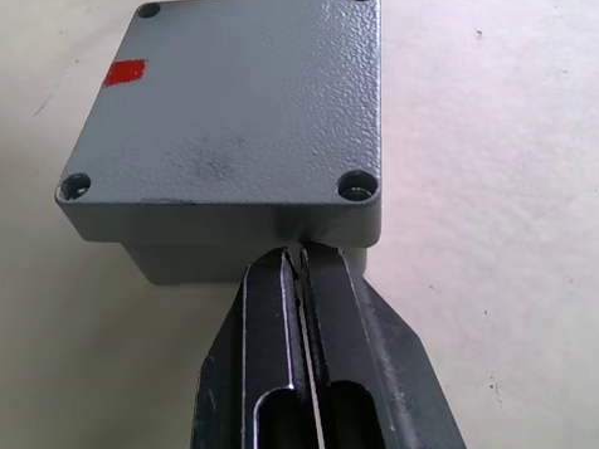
Q: Which of the two, the spot at pixel <18, 52> or the spot at pixel <458, 268>, is further from the camera?
A: The spot at pixel <18, 52>
Q: What distance is the spot at pixel <351, 254> from the camera at in centimetres?
A: 11.3 cm
Q: Depth estimate for the spot at pixel <519, 43>, please. Answer in centimetres.
A: 19.4 cm
